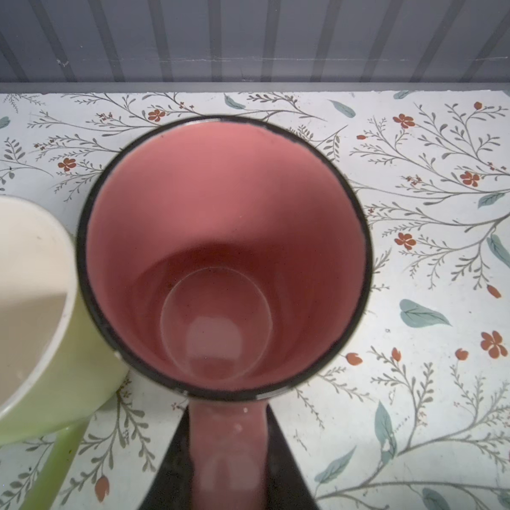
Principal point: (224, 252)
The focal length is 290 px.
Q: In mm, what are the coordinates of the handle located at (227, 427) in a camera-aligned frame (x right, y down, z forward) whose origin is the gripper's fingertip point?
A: (1, -9, -20)
